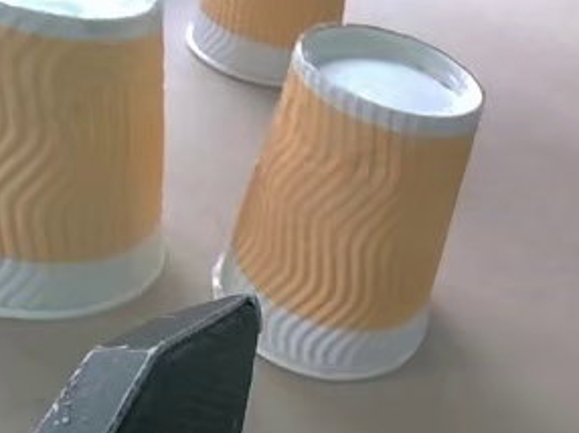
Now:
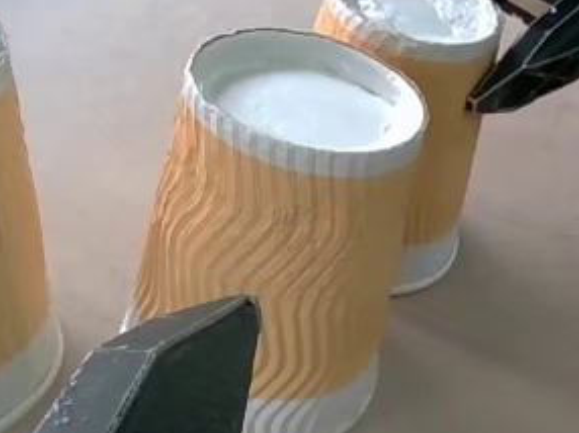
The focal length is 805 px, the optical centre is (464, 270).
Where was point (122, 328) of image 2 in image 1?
[214, 261]
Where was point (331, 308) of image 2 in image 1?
[374, 254]
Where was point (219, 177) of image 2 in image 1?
[305, 121]
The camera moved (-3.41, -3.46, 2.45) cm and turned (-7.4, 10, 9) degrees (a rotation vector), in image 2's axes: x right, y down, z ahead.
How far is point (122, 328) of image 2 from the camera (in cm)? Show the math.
In image 1: (214, 261)
Lens distortion: small
Corrected for the turn = (214, 261) rotated by (7.4, -10, -9) degrees = (41, 206)
Parallax in y = 206 - 328 = -122 px
Pixels from centre = 206 - 270 = -64 px
Depth = (focal length * move down - pixels from centre * move ahead) / parallax = (805 * (-3.46) - (-64) * 2.45) / (-122) = (-2785.3 - (-156.8)) / (-122) = -2628.5 / (-122) = 21.5 cm
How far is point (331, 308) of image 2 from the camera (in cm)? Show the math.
In image 1: (374, 254)
Lens distortion: small
Corrected for the turn = (374, 254) rotated by (7.4, -10, -9) degrees = (216, 173)
Parallax in y = 173 - 308 = -135 px
Pixels from centre = 173 - 270 = -97 px
Depth = (focal length * move down - pixels from centre * move ahead) / parallax = (805 * (-3.46) - (-97) * 2.45) / (-135) = (-2785.3 - (-237.65)) / (-135) = -2547.65 / (-135) = 18.9 cm
